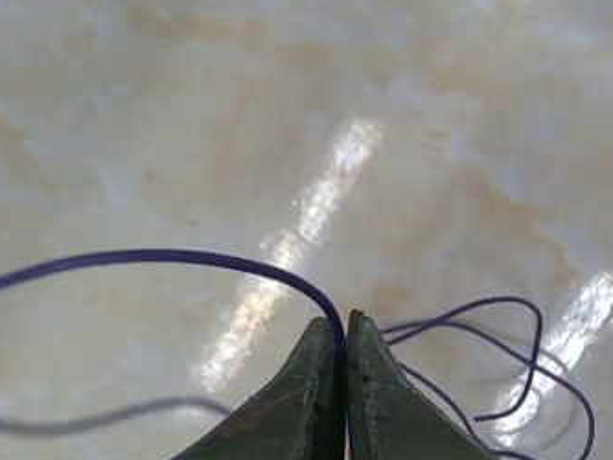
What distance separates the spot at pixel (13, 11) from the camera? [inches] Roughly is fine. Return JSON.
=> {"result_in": 10}
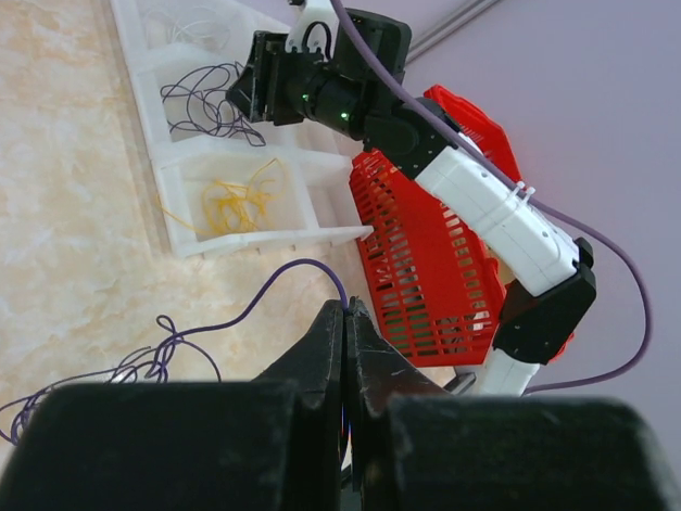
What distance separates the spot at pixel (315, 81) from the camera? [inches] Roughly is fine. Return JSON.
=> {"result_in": 18}
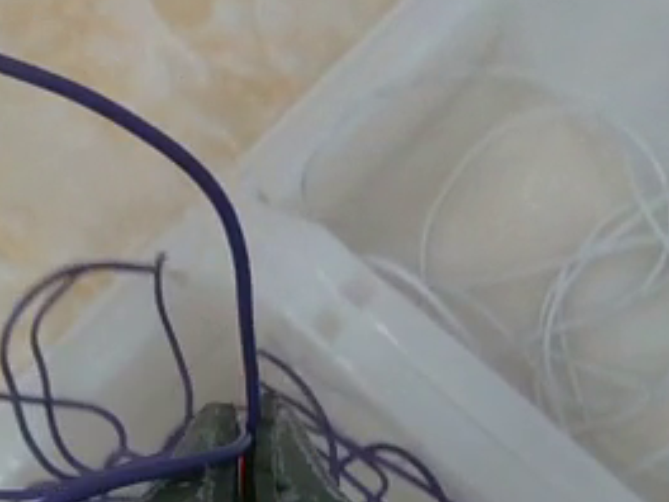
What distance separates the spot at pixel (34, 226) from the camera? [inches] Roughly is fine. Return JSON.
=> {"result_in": 12}
